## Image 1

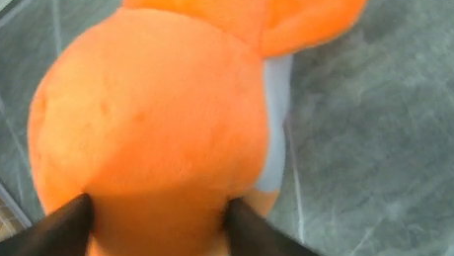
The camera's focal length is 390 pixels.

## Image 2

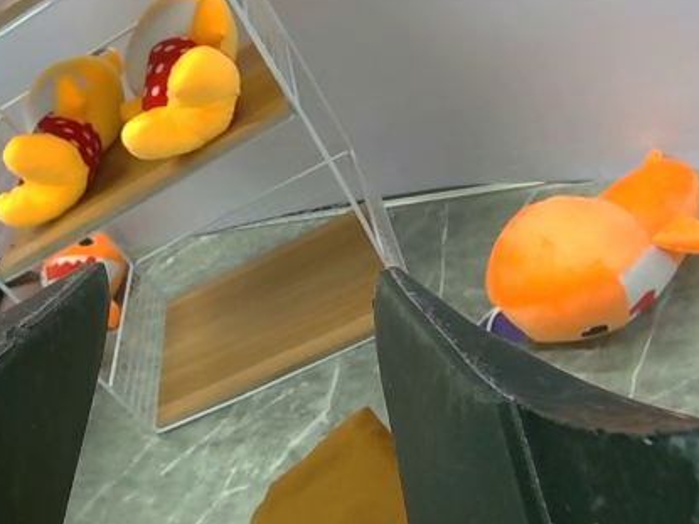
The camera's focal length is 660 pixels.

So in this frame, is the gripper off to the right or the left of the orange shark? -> left
